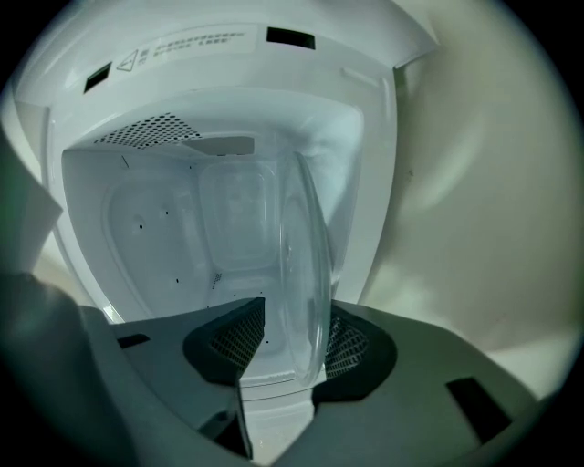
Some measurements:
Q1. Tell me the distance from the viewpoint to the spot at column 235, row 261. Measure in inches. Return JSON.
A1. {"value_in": 14.0}

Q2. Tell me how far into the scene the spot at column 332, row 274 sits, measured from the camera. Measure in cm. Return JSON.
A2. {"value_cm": 10.3}

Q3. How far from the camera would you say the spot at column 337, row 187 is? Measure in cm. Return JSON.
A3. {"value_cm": 9.0}

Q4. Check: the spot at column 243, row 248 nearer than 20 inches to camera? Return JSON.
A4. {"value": true}

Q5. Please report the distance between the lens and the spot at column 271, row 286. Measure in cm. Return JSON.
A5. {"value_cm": 33.8}

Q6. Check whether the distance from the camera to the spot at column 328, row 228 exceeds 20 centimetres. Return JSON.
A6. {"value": false}

